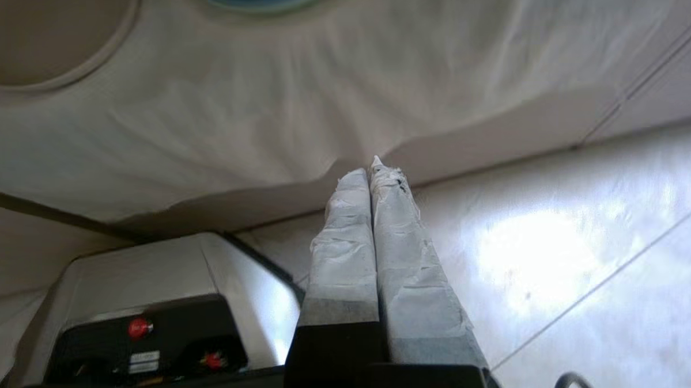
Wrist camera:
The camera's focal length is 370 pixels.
(1) what depth is the spot at (575, 361) at
A: 625 mm B: 1461 mm C: 2234 mm D: 955 mm
Solution: A
(2) Range to the pale tiled floor seen at (545, 259)?
A: 1076 mm B: 422 mm C: 674 mm
Solution: C
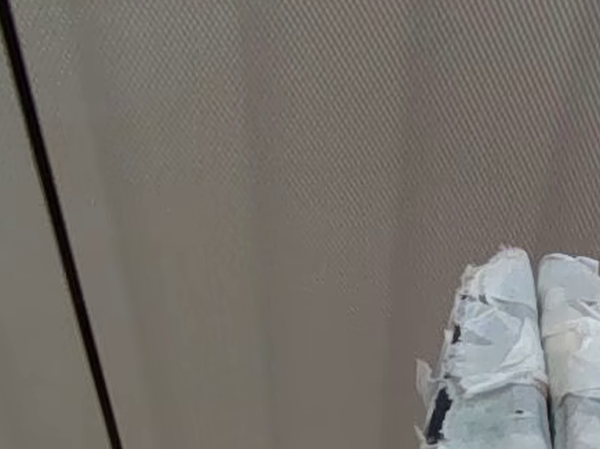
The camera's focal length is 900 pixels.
(3) what depth is the spot at (283, 408) at
A: 109 mm B: 338 mm C: 192 mm
Solution: B
(4) Range to the spot at (298, 212)?
A: 135 mm B: 31 mm C: 64 mm D: 282 mm
Solution: D
